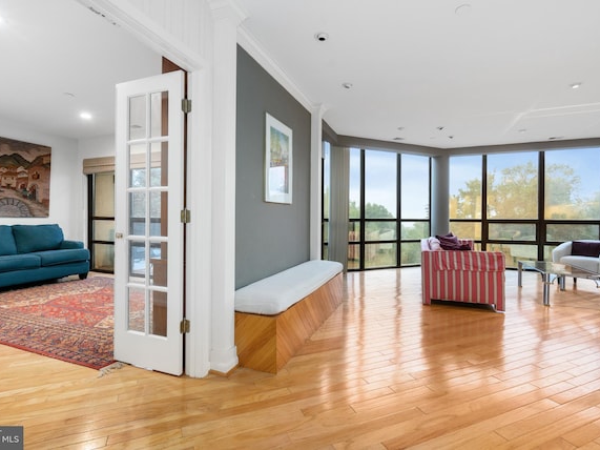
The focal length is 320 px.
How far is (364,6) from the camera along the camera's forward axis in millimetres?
2340

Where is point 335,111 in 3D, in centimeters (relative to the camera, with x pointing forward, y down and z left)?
(471, -165, -51)

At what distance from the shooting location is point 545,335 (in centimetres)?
309

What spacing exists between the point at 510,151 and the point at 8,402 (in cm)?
814

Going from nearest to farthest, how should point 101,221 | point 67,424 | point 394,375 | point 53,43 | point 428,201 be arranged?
point 67,424
point 394,375
point 53,43
point 101,221
point 428,201

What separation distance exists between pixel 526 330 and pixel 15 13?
5.20m

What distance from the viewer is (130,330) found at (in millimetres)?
2274

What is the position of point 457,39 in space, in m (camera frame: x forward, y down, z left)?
(2.79, -1.58, -1.34)

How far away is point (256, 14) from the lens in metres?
2.38

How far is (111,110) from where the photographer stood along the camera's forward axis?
15.0ft

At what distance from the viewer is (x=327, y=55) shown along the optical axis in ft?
9.97

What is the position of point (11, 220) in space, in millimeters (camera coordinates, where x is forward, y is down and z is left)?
(5038, -78, 4715)

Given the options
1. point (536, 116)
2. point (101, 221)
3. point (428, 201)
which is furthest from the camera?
point (428, 201)

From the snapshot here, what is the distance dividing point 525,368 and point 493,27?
8.63ft

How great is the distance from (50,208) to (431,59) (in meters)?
6.40

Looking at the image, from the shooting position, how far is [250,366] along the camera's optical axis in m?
2.30

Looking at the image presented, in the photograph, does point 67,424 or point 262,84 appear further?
point 262,84

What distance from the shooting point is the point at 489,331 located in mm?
3212

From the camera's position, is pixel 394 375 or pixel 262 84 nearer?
pixel 394 375

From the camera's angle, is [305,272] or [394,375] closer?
[394,375]

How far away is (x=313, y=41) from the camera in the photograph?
2.79m

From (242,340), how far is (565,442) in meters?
1.87

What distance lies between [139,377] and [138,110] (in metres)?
1.88
